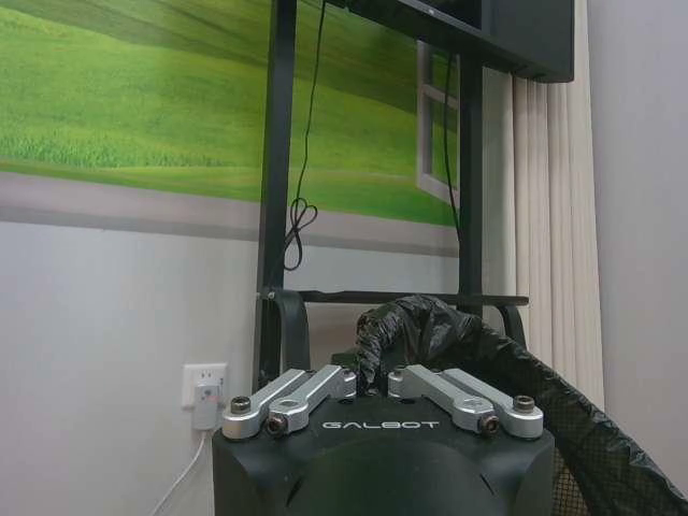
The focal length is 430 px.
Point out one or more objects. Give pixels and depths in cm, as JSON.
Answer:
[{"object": "wall socket", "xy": [205, 378], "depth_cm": 83.4}]

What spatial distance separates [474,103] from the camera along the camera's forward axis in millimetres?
1060

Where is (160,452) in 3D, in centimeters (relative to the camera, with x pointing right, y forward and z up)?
(-35.4, 80.1, -35.8)

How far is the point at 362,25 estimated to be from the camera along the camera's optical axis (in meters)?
1.06

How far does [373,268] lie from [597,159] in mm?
788

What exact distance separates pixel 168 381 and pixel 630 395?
1189 millimetres

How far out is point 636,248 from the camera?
3.810ft

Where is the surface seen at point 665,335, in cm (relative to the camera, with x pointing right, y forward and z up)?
(83.6, 109.6, -18.7)

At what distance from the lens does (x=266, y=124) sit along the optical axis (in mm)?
809

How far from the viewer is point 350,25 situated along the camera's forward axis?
41.09 inches

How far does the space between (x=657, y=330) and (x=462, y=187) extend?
0.65m

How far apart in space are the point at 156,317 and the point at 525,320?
856 mm

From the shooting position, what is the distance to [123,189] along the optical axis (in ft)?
2.61

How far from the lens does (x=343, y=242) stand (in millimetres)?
1006

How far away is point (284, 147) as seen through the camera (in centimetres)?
80.2

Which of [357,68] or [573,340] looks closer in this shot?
[357,68]

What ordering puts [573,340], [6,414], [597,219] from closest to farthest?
[6,414]
[573,340]
[597,219]

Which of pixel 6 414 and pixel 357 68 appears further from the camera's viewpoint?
pixel 357 68
